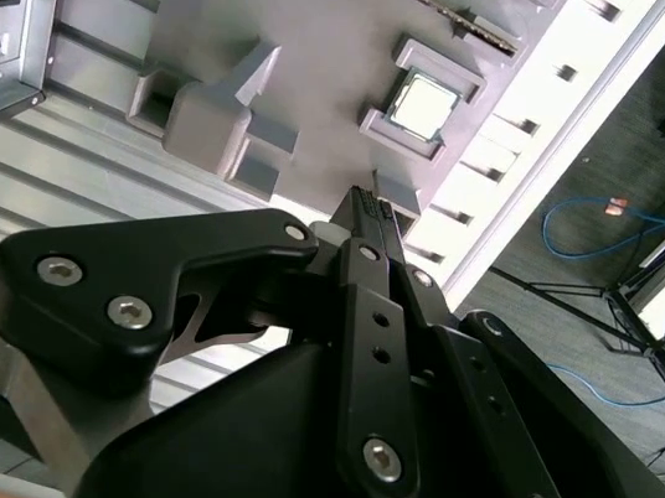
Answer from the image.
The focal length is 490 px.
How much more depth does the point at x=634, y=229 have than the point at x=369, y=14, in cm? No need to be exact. 103 cm.
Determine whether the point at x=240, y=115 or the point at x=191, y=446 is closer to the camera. The point at x=191, y=446.
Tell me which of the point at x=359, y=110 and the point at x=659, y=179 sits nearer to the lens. The point at x=359, y=110.
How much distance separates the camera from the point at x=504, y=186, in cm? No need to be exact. 36 cm.
